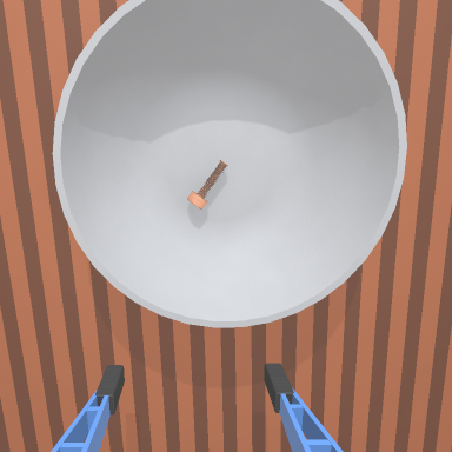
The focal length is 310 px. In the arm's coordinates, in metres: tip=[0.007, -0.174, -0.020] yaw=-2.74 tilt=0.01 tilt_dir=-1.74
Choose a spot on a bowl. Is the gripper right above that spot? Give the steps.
Bowl: pixel (247, 112)
Spot straight below the gripper: (193, 331)
Error right in the image ≈ 0.028 m
Error up in the image ≈ 0.116 m
Image right, in the arm's axes = (cos(yaw), sin(yaw)) = (cos(-2.74), sin(-2.74)) = (-0.920, -0.391)
Image up, in the arm's axes = (-sin(yaw), cos(yaw)) = (0.391, -0.920)
Move = error right × image right + error up × image up = 0.028 × (-0.920, -0.391) + 0.116 × (0.391, -0.920) = (0.020, -0.118) m
New position = tip + move = (0.007, -0.174) + (0.020, -0.118) = (0.027, -0.292) m
Length of the move = √(0.020² + (-0.118)²) = 0.120 m
Lined up (within 0.02 m)? 0.120 ≥ 0.02, so no
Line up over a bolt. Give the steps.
Bolt: pixel (206, 187)
Spot straight below the gripper: (193, 331)
Error right in the image ≈ 0.007 m
Error up in the image ≈ 0.082 m
Image right, in the arm's axes = (cos(yaw), sin(yaw)) = (cos(-2.74), sin(-2.74)) = (-0.920, -0.391)
Image up, in the arm's axes = (-sin(yaw), cos(yaw)) = (0.391, -0.920)
Move = error right × image right + error up × image up = 0.007 × (-0.920, -0.391) + 0.082 × (0.391, -0.920) = (0.026, -0.078) m
New position = tip + move = (0.007, -0.174) + (0.026, -0.078) = (0.033, -0.252) m
Length of the move = √(0.026² + (-0.078)²) = 0.082 m
Lined up before the move (within 0.02 m)? 0.082 ≥ 0.02, so no
